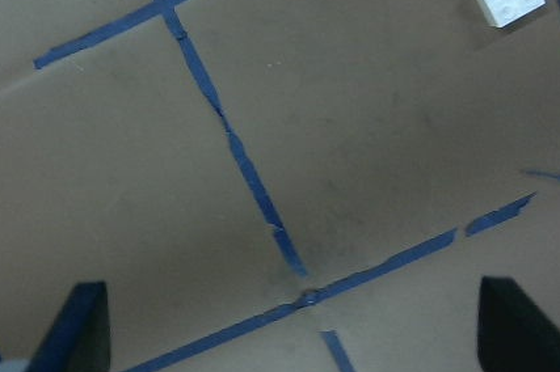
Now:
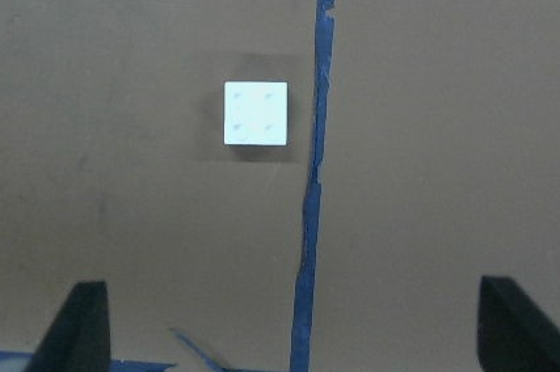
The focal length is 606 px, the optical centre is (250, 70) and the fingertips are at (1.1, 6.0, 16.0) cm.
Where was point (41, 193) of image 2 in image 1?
[379, 134]
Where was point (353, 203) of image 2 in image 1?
out of view
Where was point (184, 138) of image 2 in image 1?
[458, 41]
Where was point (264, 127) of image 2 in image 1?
out of view
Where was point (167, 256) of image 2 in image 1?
[489, 126]
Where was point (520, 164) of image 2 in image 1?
out of view
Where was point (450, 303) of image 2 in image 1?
out of view
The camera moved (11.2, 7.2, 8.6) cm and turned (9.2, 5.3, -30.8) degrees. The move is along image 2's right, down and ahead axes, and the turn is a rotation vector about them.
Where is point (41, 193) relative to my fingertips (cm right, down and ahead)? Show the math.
In image 1: (379, 134)
Lens distortion: small
Without the rotation = (379, 134) rotated by (-9.2, -5.3, 30.8) degrees = (250, 273)
Disparity in x = 250 - 41 = 209 px
Pixels from centre = 250 - 250 = 0 px
Depth = (focal length × move right - pixels from centre × move ahead) / disparity = (606 × 11.2 - 0 × 8.6) / 209 = (6787.2 - 0) / 209 = 6787.2 / 209 = 32.5 cm
Right of the camera = (x - centre x) × depth / focal length = (41 - 250) × 32.5 / 606 = -11.2 cm
Down from the camera = (y - centre y) × depth / focal length = (193 - 70) × 32.5 / 606 = 6.6 cm
Offset = (right, down, depth) - fingertips = (-11.2, 6.6, 32.5) - (1.1, 6.0, 16.0) = (-12.3, 0.6, 16.5) cm
Between the fingers? no
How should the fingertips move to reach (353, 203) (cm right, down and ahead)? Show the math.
In image 1: out of view, so can't triangulate
Depth ≈ 32.5 cm
Right of the camera = (x - centre x) × depth / focal length = (353 - 250) × 32.5 / 606 = 5.5 cm
Down from the camera = (y - centre y) × depth / focal length = (203 - 70) × 32.5 / 606 = 7.1 cm
Offset = (right, down, depth) - fingertips = (5.5, 7.1, 32.5) - (1.1, 6.0, 16.0) = (4.4, 1.1, 16.5) cm
Between the fingers? no
